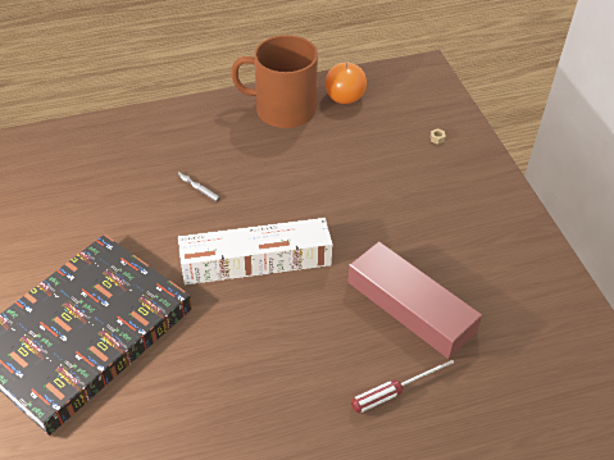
Q: What depth would a depth sensor at the camera report for the screwdriver located at (386, 391)? Measure in m.
A: 0.875
Q: Let me know the depth of the mug located at (282, 90). Measure in m.
A: 1.136
Q: Along the viewing direction, how far away is the box located at (255, 251)? Measure in m.
A: 0.973
Q: Which of the surface at (86, 399) and the surface at (291, 50) is the camera farther from?
A: surface at (291, 50)
